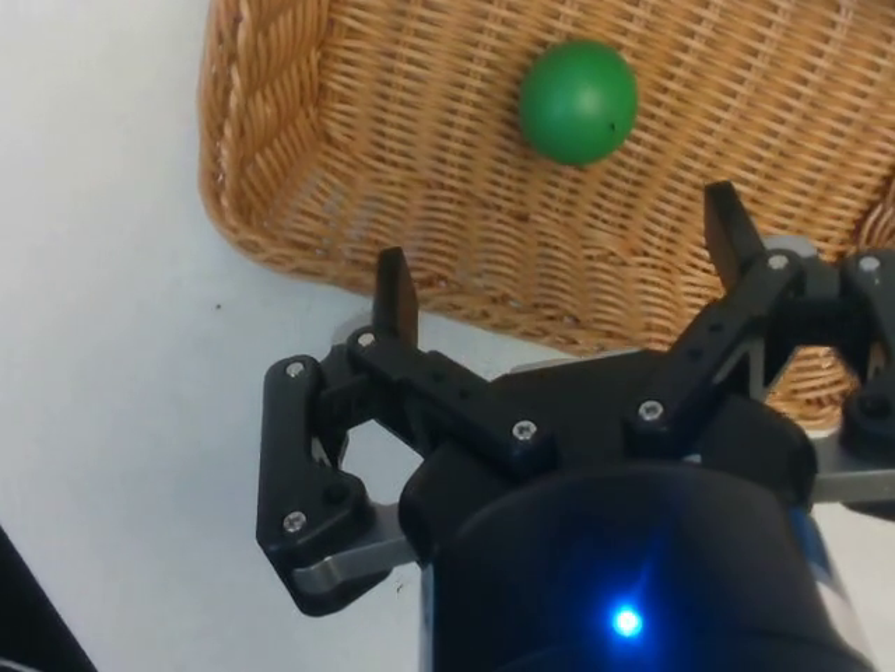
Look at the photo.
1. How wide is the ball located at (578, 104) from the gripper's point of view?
I'd put it at 4.2 centimetres.
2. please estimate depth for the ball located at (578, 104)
Around 29.5 centimetres.
